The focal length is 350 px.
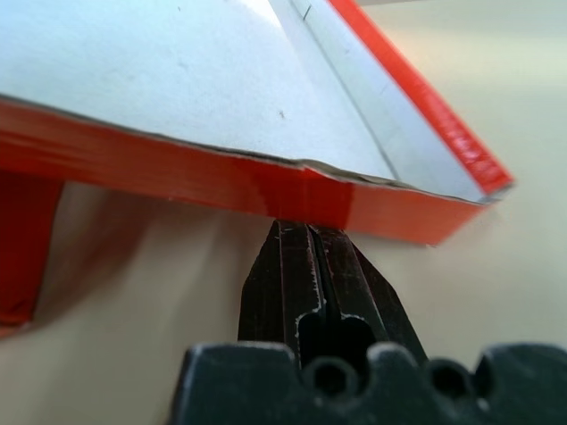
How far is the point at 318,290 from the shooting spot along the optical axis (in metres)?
0.063

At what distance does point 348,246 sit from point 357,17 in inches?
5.23

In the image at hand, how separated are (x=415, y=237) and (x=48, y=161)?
0.093 m

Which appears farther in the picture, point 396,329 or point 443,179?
point 443,179

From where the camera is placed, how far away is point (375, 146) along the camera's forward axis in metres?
0.134

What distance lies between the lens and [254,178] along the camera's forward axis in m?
0.067

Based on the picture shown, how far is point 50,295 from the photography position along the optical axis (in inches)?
3.92

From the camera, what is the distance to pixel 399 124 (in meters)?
0.132

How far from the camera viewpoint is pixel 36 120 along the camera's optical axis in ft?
0.216

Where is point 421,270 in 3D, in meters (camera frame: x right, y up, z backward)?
(0.042, -0.018, -0.107)

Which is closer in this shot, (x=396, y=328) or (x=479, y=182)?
(x=396, y=328)

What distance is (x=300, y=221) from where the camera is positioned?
7.9cm

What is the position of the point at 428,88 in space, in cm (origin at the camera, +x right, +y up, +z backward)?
(5.4, 4.6, -13.1)

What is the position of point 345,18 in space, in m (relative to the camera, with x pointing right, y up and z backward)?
(0.030, 0.093, -0.168)

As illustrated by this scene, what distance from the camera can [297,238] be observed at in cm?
7.3

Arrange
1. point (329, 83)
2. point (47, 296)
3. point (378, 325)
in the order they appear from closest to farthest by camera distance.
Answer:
point (378, 325) < point (47, 296) < point (329, 83)

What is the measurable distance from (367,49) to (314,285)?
12.8 cm

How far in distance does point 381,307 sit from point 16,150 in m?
0.079

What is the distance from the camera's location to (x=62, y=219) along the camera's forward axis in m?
0.109

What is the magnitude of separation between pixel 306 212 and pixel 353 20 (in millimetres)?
127

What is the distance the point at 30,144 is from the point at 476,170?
4.46 inches

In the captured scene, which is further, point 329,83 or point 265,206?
point 329,83

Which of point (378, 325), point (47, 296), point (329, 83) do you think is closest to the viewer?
point (378, 325)
